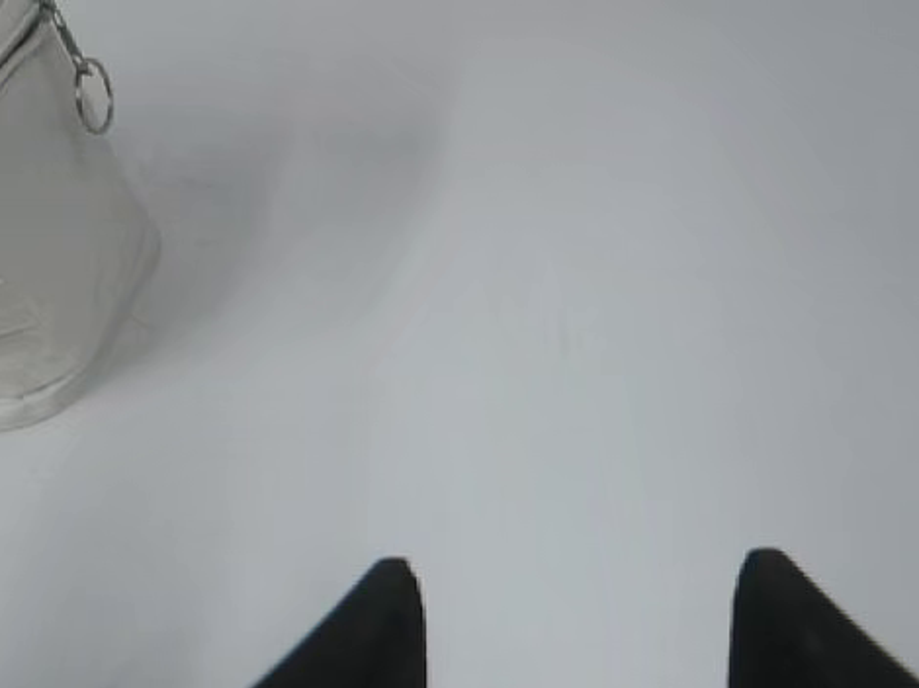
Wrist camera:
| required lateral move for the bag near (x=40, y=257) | left |
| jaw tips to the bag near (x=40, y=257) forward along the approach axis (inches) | 11.0 |
